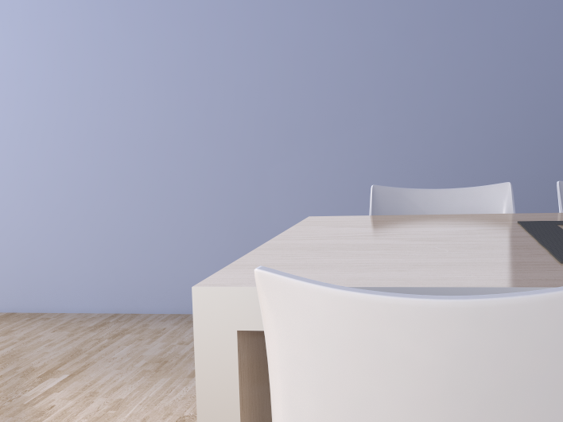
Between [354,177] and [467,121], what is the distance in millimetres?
659

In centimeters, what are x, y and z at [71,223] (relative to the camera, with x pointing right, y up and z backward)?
(-119, -7, -411)

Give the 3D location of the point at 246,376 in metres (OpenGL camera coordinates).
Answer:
(-0.05, -0.26, -1.13)

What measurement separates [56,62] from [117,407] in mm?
2201

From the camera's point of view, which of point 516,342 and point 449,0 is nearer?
point 516,342

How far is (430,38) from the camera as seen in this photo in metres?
3.58

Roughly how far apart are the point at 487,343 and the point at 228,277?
530mm

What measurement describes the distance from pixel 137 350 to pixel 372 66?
72.3 inches

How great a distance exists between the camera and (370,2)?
362 centimetres

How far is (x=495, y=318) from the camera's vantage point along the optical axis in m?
0.71

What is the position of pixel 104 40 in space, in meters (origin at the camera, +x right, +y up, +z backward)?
(-0.99, 0.96, -3.96)

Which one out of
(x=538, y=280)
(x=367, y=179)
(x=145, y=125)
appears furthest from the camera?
(x=145, y=125)

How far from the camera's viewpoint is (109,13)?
12.9 ft

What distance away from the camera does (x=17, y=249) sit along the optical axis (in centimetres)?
420

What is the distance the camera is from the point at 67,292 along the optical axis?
13.6ft

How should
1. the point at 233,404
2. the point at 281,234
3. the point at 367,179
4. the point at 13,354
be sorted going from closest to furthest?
the point at 233,404
the point at 281,234
the point at 13,354
the point at 367,179

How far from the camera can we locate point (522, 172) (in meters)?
3.54

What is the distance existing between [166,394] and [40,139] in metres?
1.99

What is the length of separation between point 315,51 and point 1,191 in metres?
1.99

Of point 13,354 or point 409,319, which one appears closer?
point 409,319

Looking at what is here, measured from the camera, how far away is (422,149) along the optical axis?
3.64 m

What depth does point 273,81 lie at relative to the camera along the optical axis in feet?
12.4
